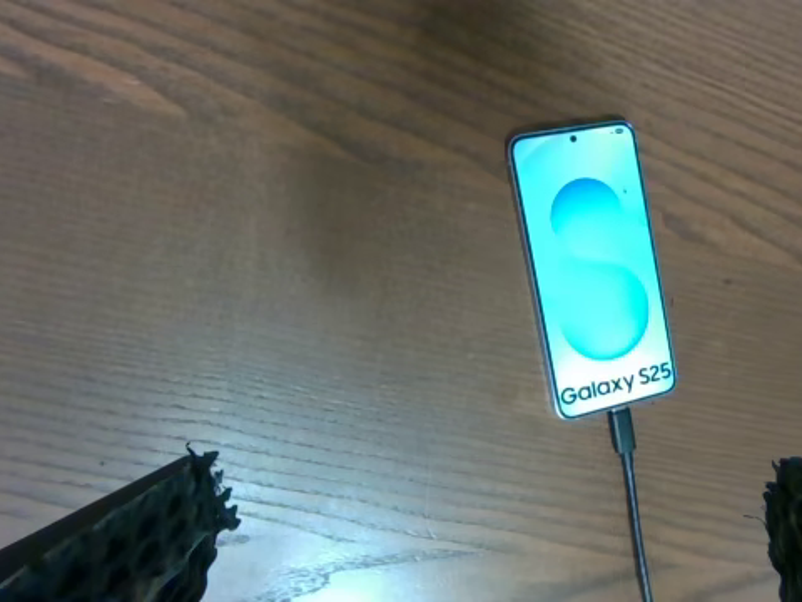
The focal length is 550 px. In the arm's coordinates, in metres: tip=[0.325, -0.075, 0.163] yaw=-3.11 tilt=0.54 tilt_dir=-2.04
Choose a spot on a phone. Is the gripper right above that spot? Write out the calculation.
Phone: pixel (592, 266)
Spot straight below the gripper: (381, 374)
Gap right in the picture: about 0.104 m
Gap up in the picture: about 0.054 m
Picture right, in the arm's axes = (cos(yaw), sin(yaw)) = (cos(-3.11), sin(-3.11)) = (-1.000, -0.032)
Picture up, in the arm's axes = (-sin(yaw), cos(yaw)) = (0.032, -1.000)
Move = gap right * picture right + gap up * picture up = 0.104 * (-1.000, -0.032) + 0.054 * (0.032, -1.000) = (-0.102, -0.057) m
Target = tip + move = (0.325, -0.075) + (-0.102, -0.057) = (0.223, -0.132) m
Length of the move = sqrt((-0.102)^2 + (-0.057)^2) = 0.117 m
Lined up (within 0.02 m)? 0.117 >= 0.02, so no
